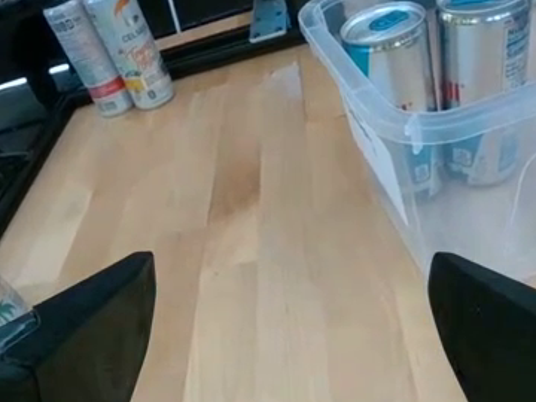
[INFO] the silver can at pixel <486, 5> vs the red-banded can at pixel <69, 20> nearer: the silver can
